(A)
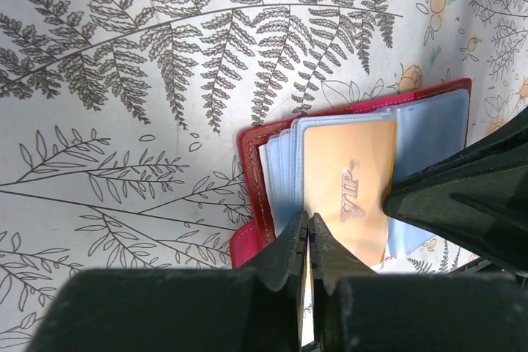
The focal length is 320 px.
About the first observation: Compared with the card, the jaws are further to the left in the image.
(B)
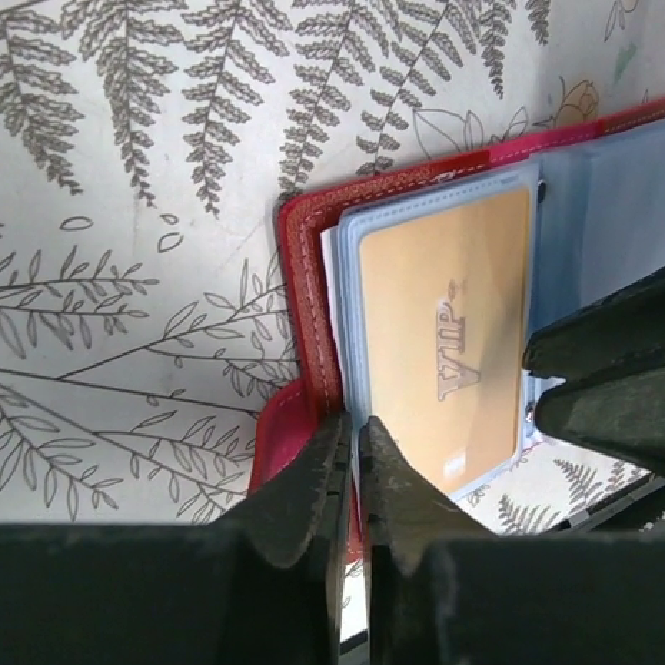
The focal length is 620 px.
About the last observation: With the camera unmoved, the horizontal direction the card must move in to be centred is left.
